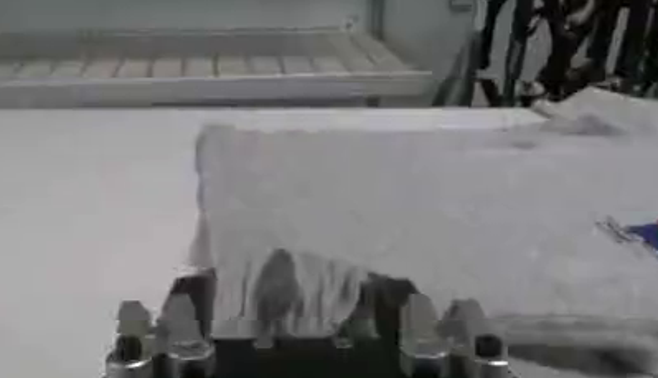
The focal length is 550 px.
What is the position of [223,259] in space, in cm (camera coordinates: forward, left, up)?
(29.9, 5.9, -3.9)

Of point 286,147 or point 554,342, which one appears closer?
point 554,342

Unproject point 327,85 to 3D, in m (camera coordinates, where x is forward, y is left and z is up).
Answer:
(0.927, 0.005, 0.177)

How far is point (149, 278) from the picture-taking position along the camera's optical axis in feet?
0.960

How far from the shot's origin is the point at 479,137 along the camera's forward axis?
0.517 m

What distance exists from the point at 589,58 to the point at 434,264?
3.333 ft

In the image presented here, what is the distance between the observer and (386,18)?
115.5cm

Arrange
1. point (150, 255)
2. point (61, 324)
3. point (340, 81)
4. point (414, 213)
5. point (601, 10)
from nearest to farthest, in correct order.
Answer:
point (61, 324) → point (150, 255) → point (414, 213) → point (340, 81) → point (601, 10)

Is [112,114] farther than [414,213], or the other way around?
[112,114]

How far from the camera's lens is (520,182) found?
1.433 ft

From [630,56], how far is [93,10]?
114.2cm

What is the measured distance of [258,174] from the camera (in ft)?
1.360

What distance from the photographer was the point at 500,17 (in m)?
1.157

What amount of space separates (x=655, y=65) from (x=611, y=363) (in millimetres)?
1278

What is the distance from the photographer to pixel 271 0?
3.944 ft

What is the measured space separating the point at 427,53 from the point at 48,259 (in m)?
0.800

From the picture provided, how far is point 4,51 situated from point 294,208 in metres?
0.894

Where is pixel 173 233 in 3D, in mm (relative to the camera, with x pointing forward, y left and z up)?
(336, 98, -28)

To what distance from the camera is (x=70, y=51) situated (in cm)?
98.5

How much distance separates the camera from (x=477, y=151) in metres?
0.487

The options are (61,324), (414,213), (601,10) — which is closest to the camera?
(61,324)

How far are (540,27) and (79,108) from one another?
839 millimetres

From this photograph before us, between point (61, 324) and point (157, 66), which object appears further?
point (157, 66)
